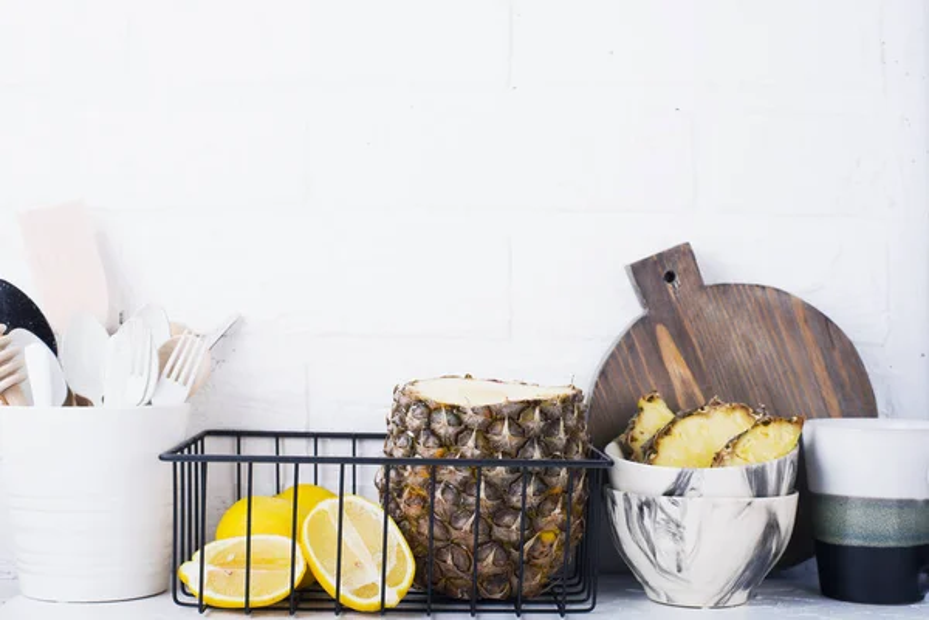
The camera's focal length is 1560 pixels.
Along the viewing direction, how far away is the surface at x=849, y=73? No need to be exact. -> 1.16 m
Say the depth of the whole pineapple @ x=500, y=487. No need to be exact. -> 0.98 m
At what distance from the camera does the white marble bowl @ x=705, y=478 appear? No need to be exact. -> 0.99 m
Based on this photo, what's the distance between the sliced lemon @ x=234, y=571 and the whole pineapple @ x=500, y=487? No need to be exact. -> 0.18 m
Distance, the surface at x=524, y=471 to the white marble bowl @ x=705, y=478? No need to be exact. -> 0.12 m
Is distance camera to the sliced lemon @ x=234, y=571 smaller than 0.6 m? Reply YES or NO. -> NO
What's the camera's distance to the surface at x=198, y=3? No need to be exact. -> 1.15 m
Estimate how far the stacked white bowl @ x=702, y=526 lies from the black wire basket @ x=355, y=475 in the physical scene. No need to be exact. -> 0.26 m
